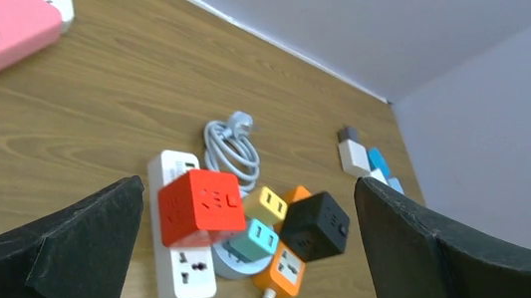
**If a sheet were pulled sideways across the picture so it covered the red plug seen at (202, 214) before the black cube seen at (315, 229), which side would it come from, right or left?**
Left.

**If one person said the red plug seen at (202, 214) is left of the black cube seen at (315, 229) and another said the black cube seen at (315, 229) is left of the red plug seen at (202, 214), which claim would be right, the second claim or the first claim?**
The first claim.

